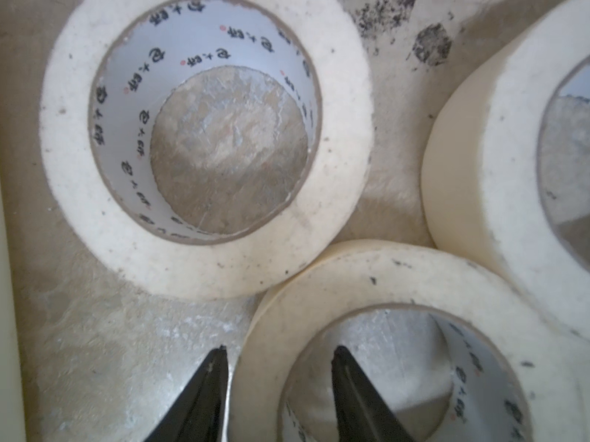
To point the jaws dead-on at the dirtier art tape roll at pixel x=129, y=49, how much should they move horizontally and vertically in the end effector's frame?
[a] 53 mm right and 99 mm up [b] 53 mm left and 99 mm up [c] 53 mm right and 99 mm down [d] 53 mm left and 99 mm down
[b]
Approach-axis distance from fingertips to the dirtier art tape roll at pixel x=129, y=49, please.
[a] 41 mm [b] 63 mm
[a]
